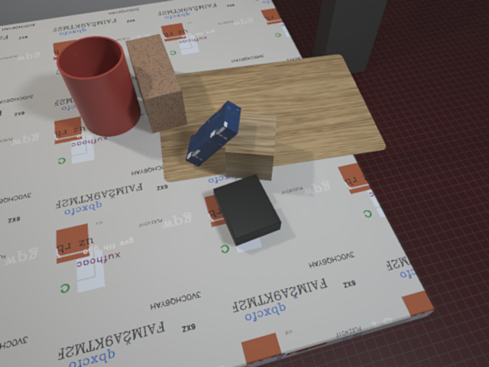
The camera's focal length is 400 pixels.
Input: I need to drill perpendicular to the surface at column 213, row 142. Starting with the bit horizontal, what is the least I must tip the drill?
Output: About 0 degrees.
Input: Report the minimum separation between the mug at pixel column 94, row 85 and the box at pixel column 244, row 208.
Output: About 7.1 inches.
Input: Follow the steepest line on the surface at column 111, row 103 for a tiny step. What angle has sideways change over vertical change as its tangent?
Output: About 0 degrees.
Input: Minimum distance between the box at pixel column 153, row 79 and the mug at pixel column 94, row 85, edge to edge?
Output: About 0.3 inches.
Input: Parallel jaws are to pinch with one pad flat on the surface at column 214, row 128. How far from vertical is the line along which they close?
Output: About 54 degrees.
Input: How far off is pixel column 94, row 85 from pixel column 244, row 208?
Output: About 10.0 inches.
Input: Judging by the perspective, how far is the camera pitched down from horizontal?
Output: About 56 degrees.
